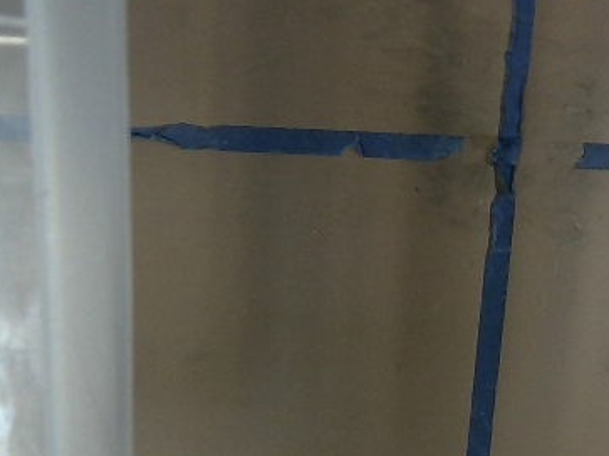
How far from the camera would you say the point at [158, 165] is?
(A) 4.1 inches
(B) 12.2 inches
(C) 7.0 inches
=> B
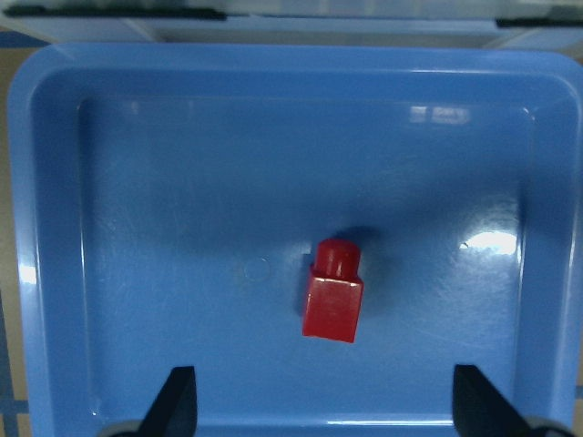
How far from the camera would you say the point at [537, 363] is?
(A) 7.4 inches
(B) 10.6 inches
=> B
